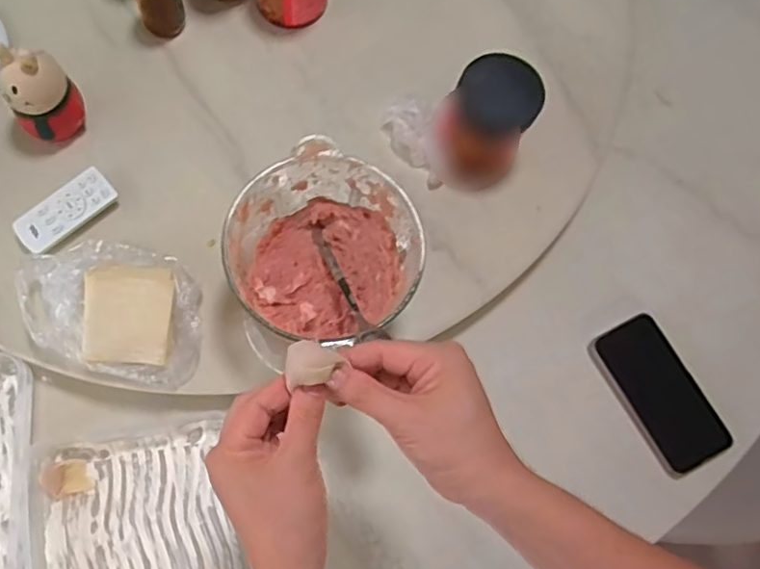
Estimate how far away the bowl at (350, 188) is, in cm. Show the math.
Edges: (306, 136), (382, 325)
True span parallel to the image plane ≈ 19.2 cm
Span in the image = √((382 − 306)² + (325 − 136)²) = 204 px
Focal length ≈ 590 px
Depth = focal length × true span ÷ span in the image = 590 × 19.2 ÷ 204 = 55.5 cm
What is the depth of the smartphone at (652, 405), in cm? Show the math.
Edges: (615, 327), (705, 462)
True span parallel to the image plane ≈ 17.2 cm
Span in the image = √((705 − 615)² + (462 − 327)²) = 162 px
Depth = focal length × true span ÷ span in the image = 590 × 17.2 ÷ 162 = 62.6 cm
